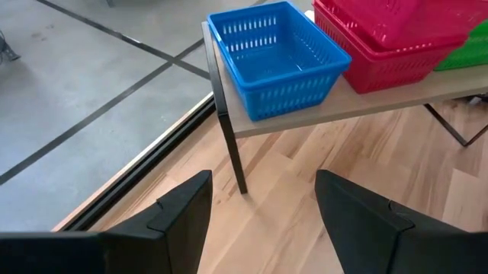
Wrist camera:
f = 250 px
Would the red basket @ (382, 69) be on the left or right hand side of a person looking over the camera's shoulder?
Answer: right
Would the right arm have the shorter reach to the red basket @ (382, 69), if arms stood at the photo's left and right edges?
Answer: yes
